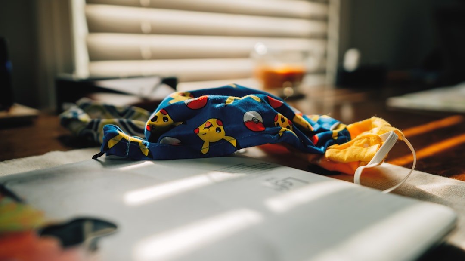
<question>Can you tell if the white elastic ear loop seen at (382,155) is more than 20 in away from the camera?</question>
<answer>No.</answer>
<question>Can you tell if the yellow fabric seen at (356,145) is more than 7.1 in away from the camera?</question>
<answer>Yes.</answer>
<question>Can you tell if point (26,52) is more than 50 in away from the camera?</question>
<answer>No.</answer>
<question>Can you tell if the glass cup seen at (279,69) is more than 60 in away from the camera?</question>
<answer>No.</answer>
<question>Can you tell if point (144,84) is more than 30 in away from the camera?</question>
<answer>No.</answer>
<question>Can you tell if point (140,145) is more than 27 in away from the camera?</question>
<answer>No.</answer>
